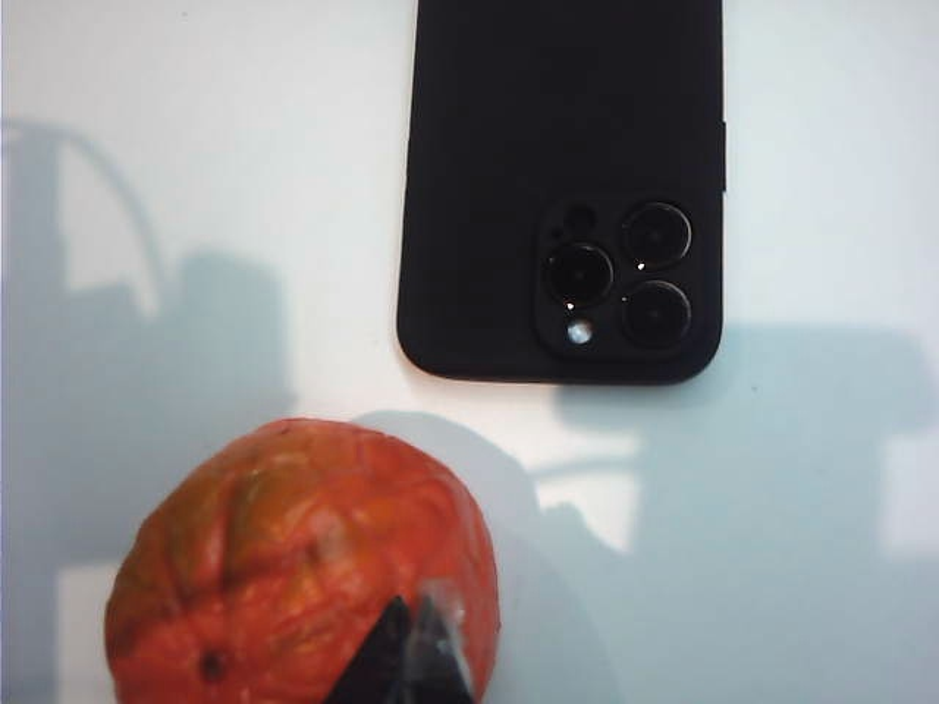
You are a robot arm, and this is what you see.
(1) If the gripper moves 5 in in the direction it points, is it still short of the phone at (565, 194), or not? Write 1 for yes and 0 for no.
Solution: 0
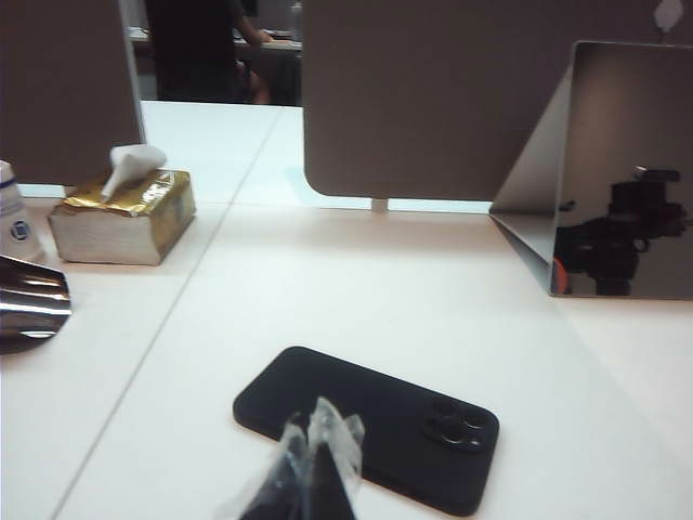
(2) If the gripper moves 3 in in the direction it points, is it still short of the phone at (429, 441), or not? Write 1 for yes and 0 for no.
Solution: 1
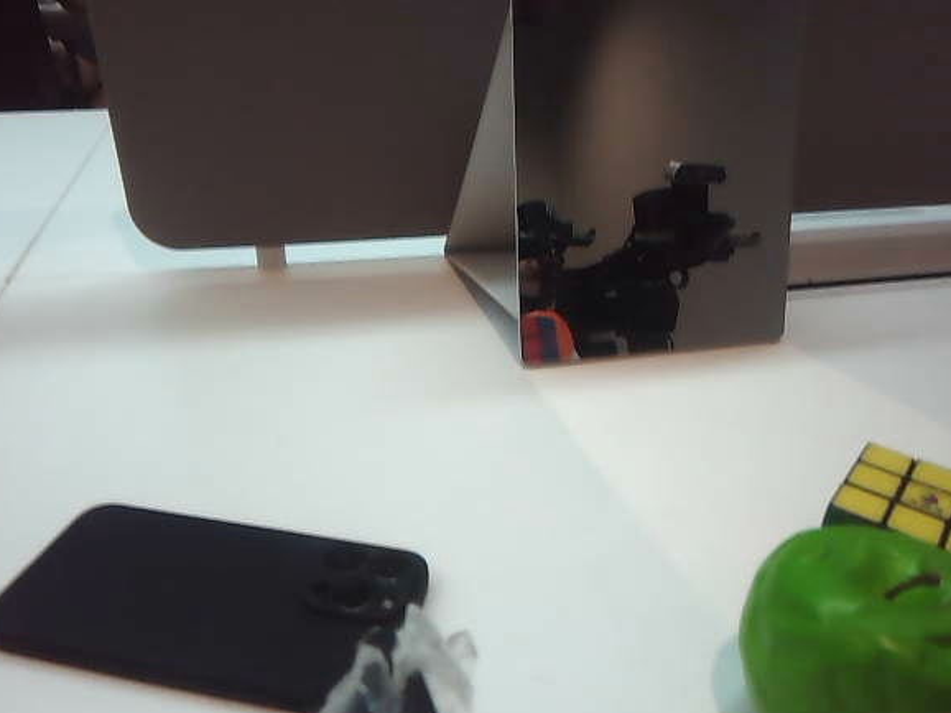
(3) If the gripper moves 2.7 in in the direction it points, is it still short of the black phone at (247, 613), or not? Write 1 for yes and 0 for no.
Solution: 1
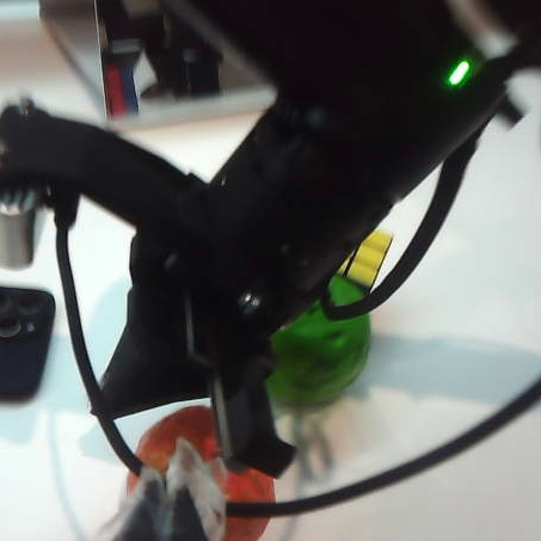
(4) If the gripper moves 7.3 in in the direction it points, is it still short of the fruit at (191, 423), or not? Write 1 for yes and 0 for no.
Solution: 0
